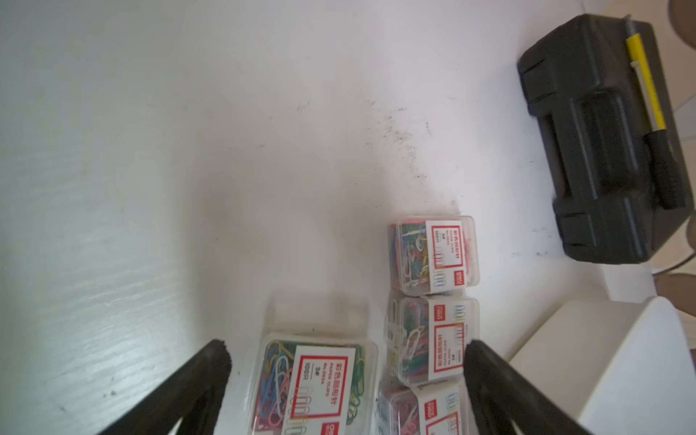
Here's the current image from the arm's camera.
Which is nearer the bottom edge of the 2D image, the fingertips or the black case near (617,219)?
the fingertips
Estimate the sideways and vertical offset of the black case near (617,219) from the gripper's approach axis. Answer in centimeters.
right by 26 / down by 2
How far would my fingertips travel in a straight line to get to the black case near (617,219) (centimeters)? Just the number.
30
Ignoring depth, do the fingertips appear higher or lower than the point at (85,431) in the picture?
higher
